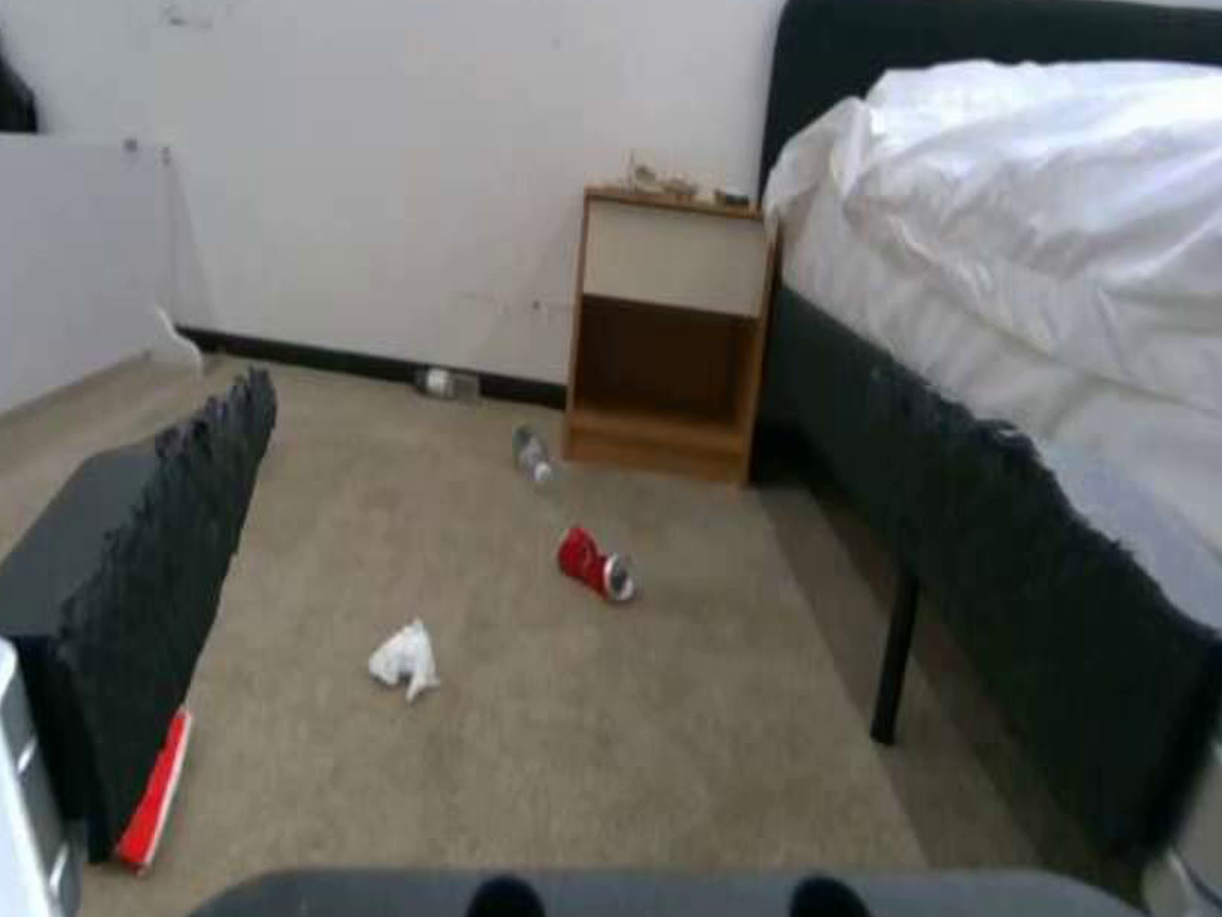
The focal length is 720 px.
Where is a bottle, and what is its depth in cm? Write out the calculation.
Pixel: (529, 451)
Edges: (522, 425), (539, 484)
Size in the image = sqrt((539 - 522)**2 + (484 - 425)**2) = 61 px
Actual size ~ 12.6 cm
Distance = focal length * actual size / size in the image = 720 * 12.6 / 61 = 148.7 cm
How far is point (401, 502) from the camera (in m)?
1.288
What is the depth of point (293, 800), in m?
0.699
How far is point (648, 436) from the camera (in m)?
1.540
